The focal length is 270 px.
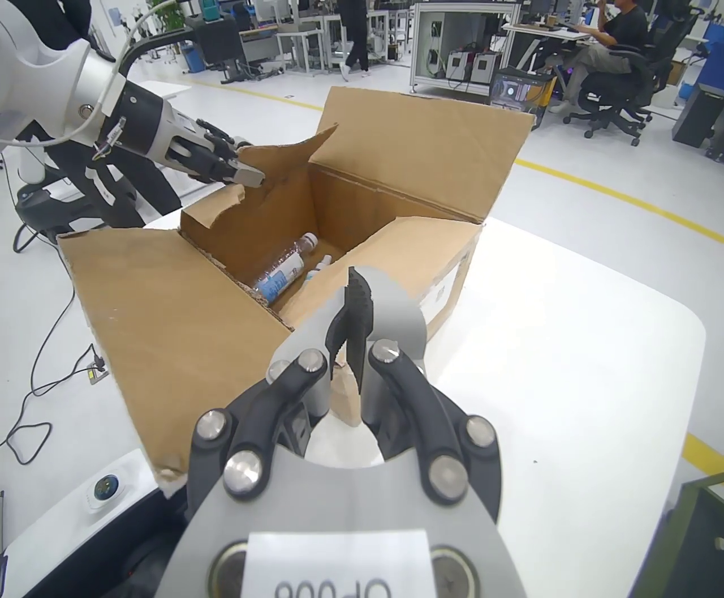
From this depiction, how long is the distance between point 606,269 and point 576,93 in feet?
10.635

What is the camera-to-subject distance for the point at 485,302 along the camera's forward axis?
16.81 inches

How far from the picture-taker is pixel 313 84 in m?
3.899

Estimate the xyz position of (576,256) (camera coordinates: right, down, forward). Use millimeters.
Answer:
(418, -63, 469)

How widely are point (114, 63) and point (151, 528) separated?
2.578 ft

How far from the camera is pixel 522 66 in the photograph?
2.287 meters

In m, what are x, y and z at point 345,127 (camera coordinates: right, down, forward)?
(-0.005, -0.252, 0.411)

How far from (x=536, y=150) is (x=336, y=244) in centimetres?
242.6

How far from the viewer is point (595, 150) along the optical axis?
6.617ft

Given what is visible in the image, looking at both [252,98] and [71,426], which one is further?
[252,98]

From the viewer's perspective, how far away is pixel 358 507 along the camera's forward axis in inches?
2.10

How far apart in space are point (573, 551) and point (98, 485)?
0.775 metres

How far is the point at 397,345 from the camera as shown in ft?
0.287

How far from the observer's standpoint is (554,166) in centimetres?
188.9

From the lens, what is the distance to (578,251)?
1314mm

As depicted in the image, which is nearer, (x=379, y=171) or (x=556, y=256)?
(x=379, y=171)

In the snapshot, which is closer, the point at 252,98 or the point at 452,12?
the point at 452,12

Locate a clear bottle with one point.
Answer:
(283, 274)
